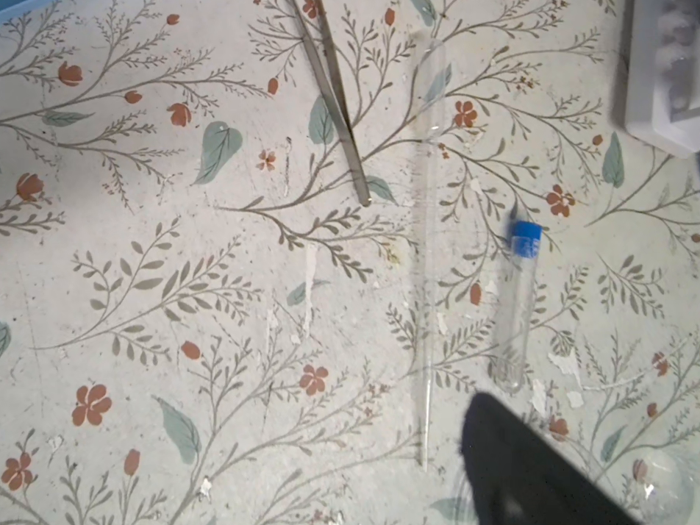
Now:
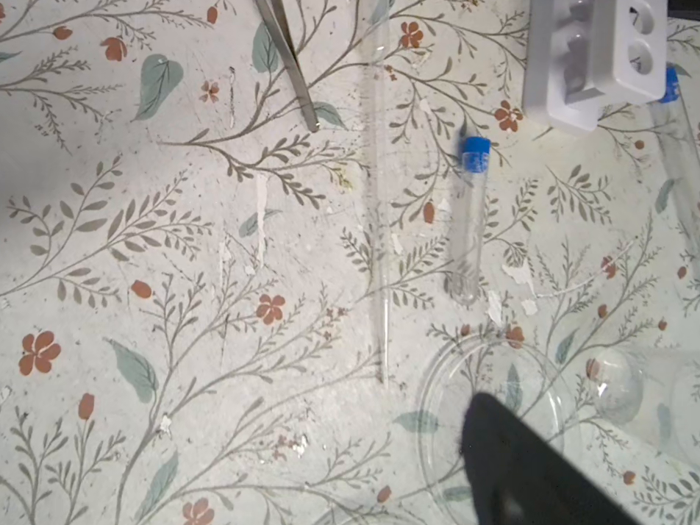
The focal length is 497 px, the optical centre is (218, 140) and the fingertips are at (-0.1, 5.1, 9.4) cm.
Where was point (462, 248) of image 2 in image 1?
[508, 333]
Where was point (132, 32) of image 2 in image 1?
[197, 99]
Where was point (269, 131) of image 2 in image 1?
[321, 202]
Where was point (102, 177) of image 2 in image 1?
[160, 237]
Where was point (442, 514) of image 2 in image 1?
out of view
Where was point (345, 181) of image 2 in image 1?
[393, 256]
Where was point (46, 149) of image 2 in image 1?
[111, 207]
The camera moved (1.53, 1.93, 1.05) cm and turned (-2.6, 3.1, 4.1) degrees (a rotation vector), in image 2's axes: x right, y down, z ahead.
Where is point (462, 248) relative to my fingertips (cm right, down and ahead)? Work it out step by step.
In image 1: (508, 333)
Lens distortion: small, but non-square pixels can throw off triangulation
Estimated depth ≈ 26.9 cm
Right of the camera ≈ 13.3 cm
Down from the camera ≈ 5.5 cm
Offset = (right, down, depth) − fingertips = (13.3, 5.5, 26.9) − (-0.1, 5.1, 9.4) = (13.4, 0.4, 17.5) cm
Is that point where the fingertips would close? no
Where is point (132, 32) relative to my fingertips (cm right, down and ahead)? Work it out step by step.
In image 1: (197, 99)
Lens distortion: small, but non-square pixels can throw off triangulation
Estimated depth ≈ 23.9 cm
Right of the camera ≈ -4.1 cm
Down from the camera ≈ -4.9 cm
Offset = (right, down, depth) − fingertips = (-4.1, -4.9, 23.9) − (-0.1, 5.1, 9.4) = (-4.0, -10.0, 14.5) cm
Is that point where the fingertips would close? no
